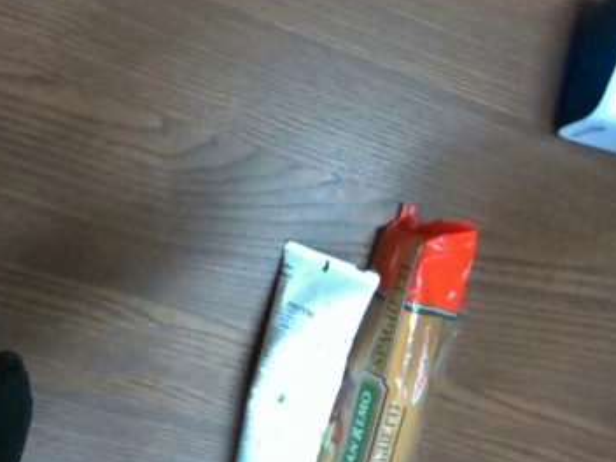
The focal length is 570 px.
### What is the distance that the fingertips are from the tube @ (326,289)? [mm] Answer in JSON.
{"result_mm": 286}

